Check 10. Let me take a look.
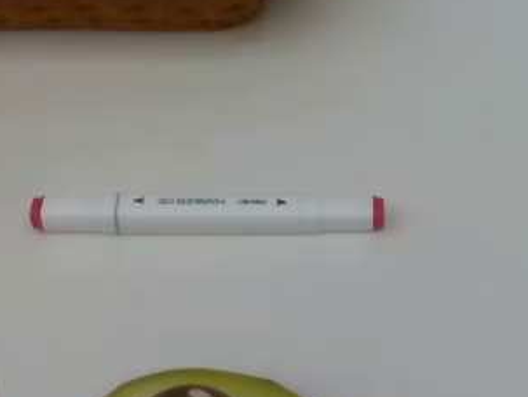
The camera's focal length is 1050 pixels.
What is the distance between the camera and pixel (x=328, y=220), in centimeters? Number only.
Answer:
45.9
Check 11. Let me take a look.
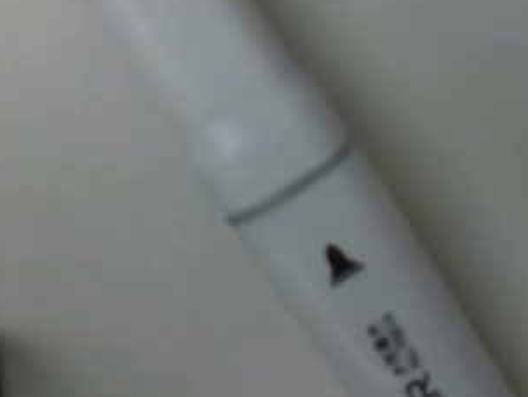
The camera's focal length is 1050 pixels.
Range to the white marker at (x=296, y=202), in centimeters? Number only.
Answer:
10.8
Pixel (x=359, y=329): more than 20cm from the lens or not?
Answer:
nope
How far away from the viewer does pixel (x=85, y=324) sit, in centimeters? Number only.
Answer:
12.5
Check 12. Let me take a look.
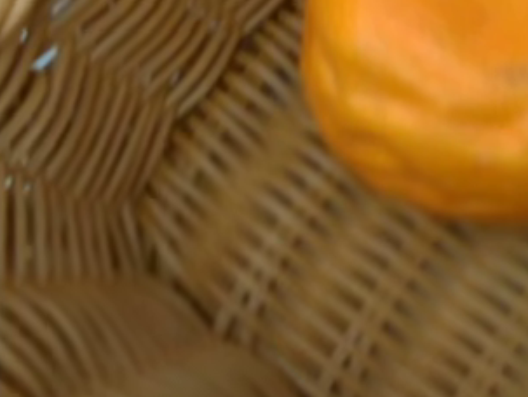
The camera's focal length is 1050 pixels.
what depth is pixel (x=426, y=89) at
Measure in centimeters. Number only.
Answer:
16.6
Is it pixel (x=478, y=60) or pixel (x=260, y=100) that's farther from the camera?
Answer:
pixel (x=260, y=100)
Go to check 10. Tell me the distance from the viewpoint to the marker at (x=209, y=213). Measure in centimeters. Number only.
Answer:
46.1
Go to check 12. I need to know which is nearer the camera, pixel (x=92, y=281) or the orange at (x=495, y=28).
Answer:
orange at (x=495, y=28)
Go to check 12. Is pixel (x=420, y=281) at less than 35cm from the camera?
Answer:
yep
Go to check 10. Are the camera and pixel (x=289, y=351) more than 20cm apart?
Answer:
yep
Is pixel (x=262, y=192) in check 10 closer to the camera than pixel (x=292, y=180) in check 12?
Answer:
nope
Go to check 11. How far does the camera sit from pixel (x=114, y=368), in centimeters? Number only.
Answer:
12.7
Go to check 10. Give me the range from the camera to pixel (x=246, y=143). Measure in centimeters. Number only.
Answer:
50.1
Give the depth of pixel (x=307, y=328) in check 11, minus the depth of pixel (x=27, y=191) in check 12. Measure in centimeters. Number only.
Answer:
-7.1
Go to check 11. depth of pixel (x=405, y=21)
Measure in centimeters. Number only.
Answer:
11.6
